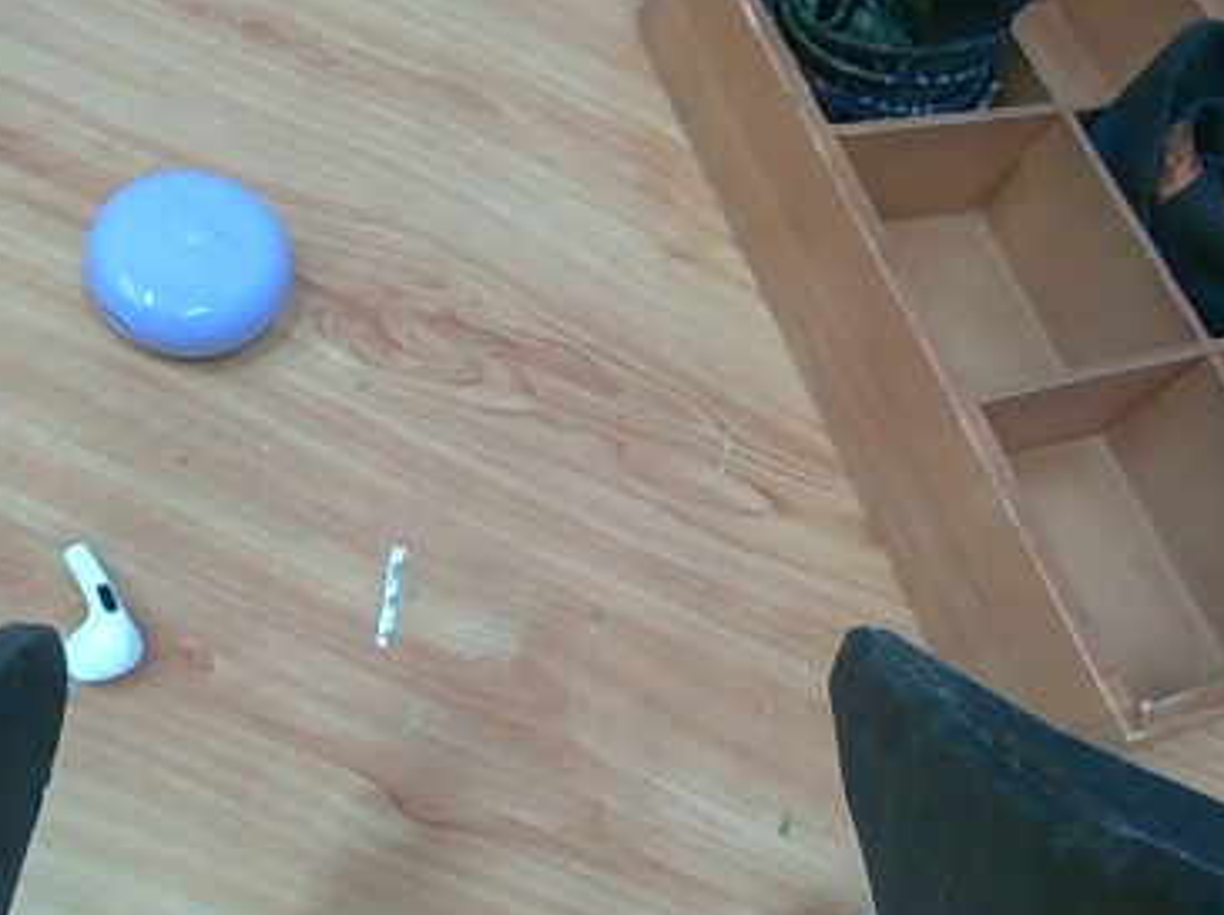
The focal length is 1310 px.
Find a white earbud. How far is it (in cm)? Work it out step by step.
Pixel: (102, 648)
Edge pixels: (103, 568), (103, 682)
Apparent size = 682 - 568 = 114 px
Real size: about 2.5 cm
Distance = focal length * real size / apparent size = 1310 * 2.5 / 114 = 28.7 cm
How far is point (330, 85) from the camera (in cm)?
37.6
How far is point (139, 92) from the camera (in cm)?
35.7
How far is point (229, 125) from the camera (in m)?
0.36
